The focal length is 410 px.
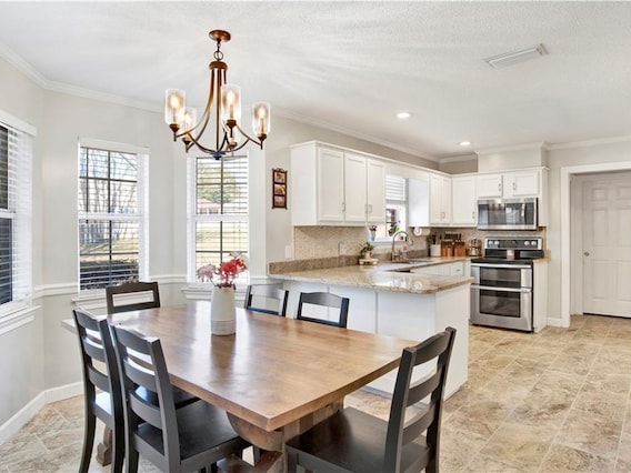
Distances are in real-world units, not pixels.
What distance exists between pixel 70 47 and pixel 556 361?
16.3 feet

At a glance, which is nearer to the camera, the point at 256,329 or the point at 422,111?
the point at 256,329

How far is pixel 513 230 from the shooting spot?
19.3ft

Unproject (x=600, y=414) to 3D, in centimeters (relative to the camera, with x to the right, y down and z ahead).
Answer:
(204, 128, 298)

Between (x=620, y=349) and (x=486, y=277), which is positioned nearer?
(x=620, y=349)

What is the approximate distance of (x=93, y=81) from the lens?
122 inches

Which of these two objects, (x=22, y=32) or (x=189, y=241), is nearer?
(x=22, y=32)

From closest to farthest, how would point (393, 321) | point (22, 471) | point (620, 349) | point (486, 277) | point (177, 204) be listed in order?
point (22, 471), point (393, 321), point (177, 204), point (620, 349), point (486, 277)

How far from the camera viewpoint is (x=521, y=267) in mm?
5306

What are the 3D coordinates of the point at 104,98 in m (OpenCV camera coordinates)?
(-1.78, -1.17, 3.37)

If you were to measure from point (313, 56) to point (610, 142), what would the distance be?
4.57 meters

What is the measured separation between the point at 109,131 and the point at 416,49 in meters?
2.56

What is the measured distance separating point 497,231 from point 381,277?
11.0 feet

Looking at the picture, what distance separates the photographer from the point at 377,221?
468 centimetres

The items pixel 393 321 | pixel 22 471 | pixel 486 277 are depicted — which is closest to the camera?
pixel 22 471

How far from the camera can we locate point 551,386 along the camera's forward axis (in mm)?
3502

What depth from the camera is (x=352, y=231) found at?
4.95 metres

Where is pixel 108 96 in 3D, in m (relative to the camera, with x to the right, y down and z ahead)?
(-1.76, -1.19, 3.38)

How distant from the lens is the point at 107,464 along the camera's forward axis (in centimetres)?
225

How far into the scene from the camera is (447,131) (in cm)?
490

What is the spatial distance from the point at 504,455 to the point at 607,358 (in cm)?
264

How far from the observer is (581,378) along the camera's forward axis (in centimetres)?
371

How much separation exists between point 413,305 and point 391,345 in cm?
124
